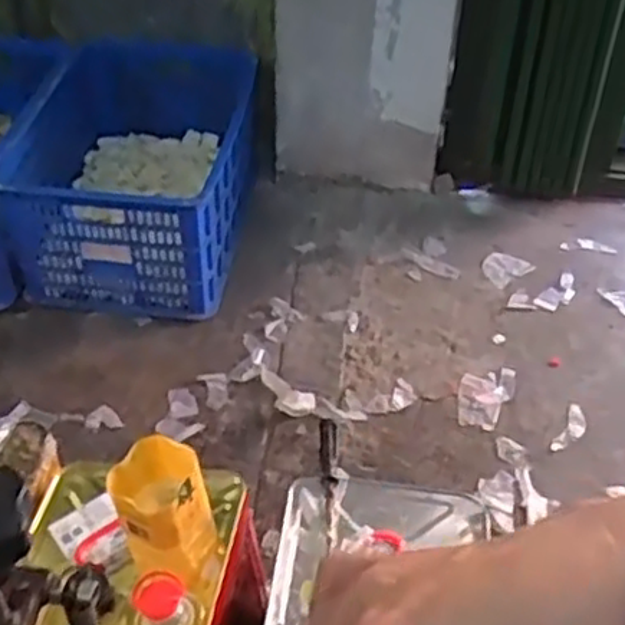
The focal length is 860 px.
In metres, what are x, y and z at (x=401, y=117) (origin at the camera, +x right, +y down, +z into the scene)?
(0.204, -0.448, 1.942)

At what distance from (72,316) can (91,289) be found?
0.071 metres

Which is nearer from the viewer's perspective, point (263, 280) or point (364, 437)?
point (364, 437)

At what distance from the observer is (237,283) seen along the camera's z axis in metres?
1.814

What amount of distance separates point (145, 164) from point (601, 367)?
1103 millimetres

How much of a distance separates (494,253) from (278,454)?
0.742 metres

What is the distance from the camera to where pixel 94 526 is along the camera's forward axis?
1027 mm

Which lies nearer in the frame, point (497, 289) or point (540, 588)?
point (540, 588)

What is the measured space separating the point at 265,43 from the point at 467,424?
0.923 metres

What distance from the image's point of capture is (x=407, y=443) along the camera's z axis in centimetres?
154.3

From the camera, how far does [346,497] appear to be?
1025 mm

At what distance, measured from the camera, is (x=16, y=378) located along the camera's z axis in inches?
62.59

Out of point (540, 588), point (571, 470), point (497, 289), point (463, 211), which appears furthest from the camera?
point (463, 211)

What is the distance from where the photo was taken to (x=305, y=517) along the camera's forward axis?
1011 millimetres

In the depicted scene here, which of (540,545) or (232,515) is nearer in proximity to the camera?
(540,545)

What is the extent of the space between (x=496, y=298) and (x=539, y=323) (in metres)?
0.111

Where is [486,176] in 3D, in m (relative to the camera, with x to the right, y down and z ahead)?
(0.429, -0.337, 2.087)

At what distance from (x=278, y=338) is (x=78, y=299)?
412 mm

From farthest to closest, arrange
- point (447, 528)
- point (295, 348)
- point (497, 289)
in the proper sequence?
1. point (497, 289)
2. point (295, 348)
3. point (447, 528)

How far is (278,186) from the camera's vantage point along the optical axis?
196.8cm

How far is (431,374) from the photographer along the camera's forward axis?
165.6 cm

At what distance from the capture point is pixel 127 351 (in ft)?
5.695

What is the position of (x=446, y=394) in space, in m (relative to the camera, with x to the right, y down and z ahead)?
(0.254, 0.155, 1.620)
